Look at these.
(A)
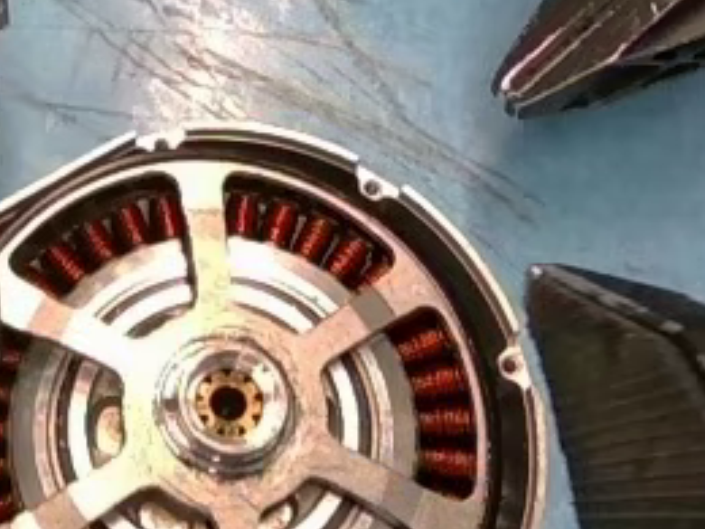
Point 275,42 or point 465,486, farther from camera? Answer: Point 275,42
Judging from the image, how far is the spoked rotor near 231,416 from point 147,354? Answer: 1.5 centimeters
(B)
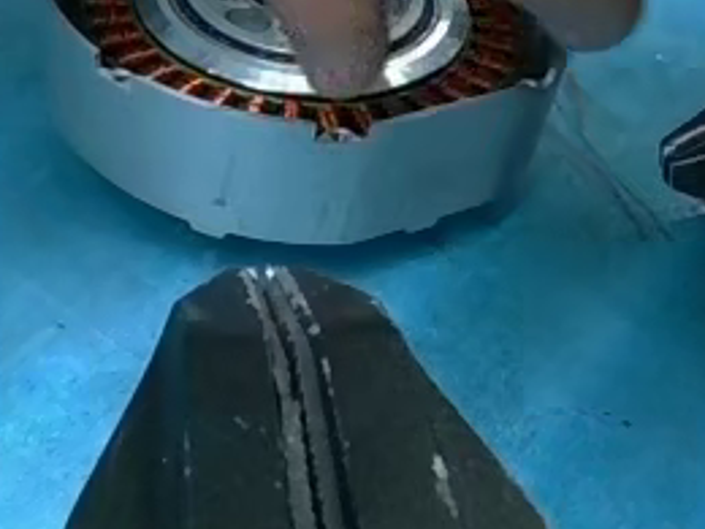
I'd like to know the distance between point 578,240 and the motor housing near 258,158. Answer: 6.4 centimeters
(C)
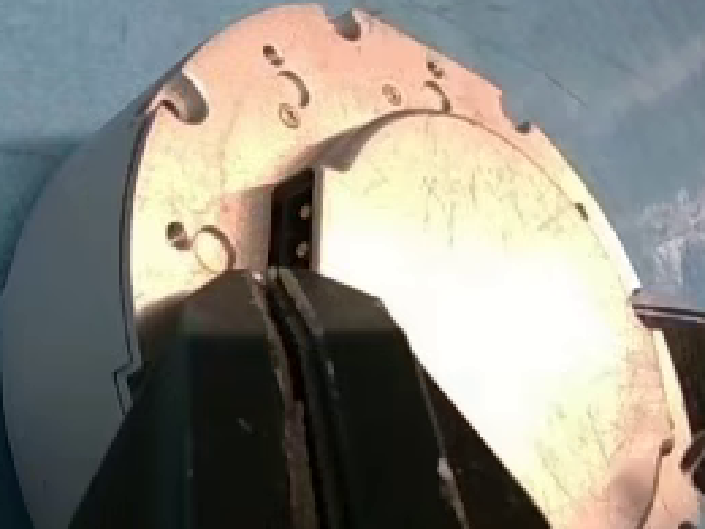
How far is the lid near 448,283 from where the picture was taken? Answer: 12.2 centimeters
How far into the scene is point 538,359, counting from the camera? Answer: 12.8 centimeters
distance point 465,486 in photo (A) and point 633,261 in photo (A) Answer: 7.5 centimeters
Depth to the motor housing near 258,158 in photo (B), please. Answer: 16.6 centimeters
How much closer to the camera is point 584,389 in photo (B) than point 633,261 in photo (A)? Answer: 4.0 centimeters
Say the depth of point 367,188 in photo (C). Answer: 11.8 centimeters
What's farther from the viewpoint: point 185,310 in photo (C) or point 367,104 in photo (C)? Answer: Point 367,104 in photo (C)
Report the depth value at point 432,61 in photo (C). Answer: 14.7 centimeters
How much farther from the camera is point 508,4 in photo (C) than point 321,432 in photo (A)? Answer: 14.8 centimeters
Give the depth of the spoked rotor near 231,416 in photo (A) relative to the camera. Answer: 15.2 centimeters
